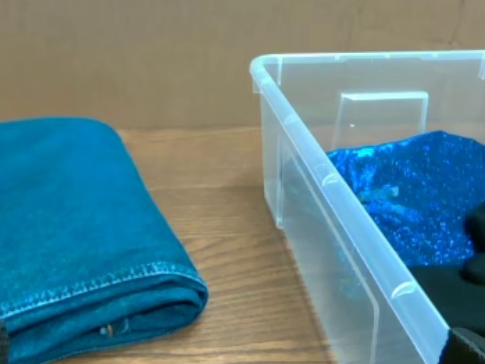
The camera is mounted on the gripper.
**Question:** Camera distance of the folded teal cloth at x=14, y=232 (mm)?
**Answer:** 313

